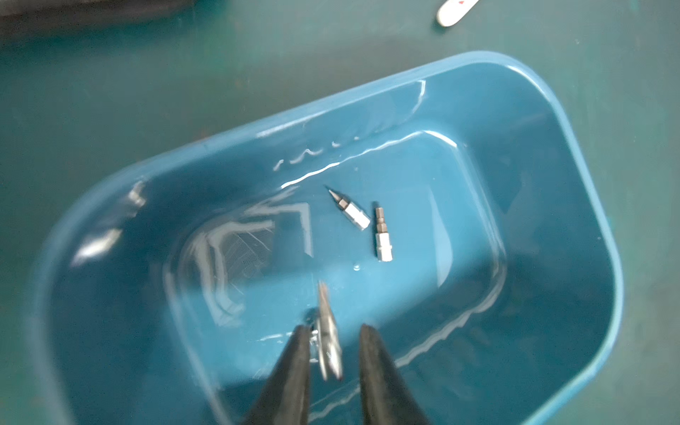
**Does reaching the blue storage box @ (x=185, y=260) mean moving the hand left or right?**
left

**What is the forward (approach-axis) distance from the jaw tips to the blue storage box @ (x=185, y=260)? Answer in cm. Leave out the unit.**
4.8

